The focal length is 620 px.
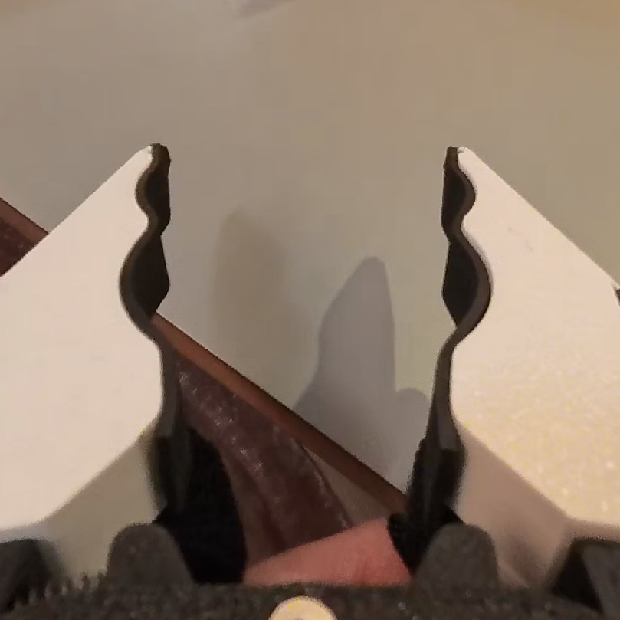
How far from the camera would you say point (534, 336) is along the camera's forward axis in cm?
8.4

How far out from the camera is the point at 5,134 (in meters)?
0.193

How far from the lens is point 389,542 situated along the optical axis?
0.480 feet

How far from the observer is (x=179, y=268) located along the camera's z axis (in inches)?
7.03

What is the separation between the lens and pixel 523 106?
203 mm

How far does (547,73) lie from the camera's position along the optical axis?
8.22 inches

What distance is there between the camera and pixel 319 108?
0.201 m

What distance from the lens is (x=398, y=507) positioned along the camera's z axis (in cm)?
15.9
